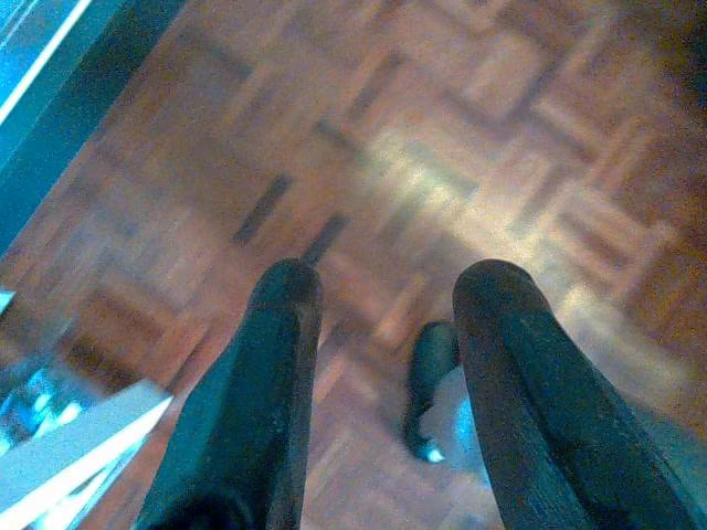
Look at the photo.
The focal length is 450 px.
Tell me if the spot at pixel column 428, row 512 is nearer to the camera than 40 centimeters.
no
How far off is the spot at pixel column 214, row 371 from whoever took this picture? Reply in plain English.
About 6.5 centimeters from the camera.
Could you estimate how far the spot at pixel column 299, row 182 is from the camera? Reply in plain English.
Its depth is about 65.4 centimeters.
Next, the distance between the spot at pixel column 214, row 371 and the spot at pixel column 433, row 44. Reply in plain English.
Around 69.2 centimeters.
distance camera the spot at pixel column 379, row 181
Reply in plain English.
65.0 centimeters, roughly.
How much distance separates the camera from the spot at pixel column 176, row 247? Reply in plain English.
That's 65.7 centimeters.
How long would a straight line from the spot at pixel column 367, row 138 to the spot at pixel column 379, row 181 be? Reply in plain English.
Estimated: 6.6 centimeters.
